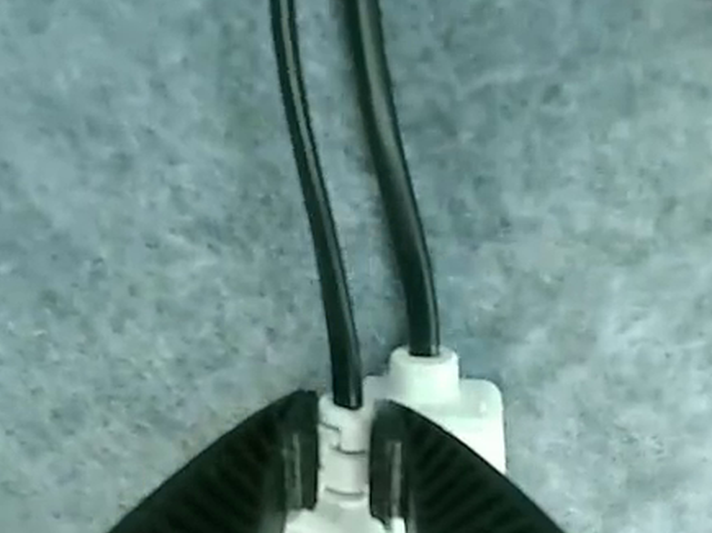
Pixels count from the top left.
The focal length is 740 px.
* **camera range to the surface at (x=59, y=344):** 13.3 centimetres
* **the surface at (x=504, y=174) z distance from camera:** 11.6 centimetres
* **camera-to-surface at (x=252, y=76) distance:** 11.3 centimetres
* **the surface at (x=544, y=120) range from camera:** 11.2 centimetres
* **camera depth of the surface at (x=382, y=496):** 11.4 centimetres
